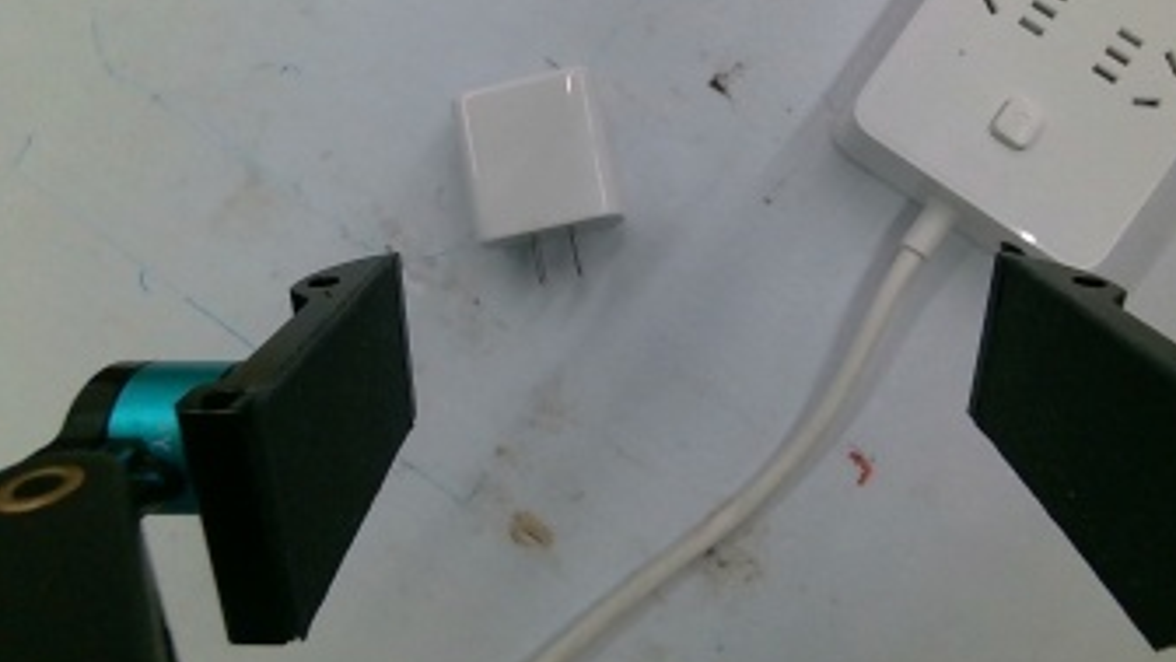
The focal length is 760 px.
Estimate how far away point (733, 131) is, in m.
0.256
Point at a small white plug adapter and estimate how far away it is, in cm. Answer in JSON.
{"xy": [540, 176], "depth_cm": 23.4}
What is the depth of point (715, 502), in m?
0.250
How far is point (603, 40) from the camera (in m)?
0.261
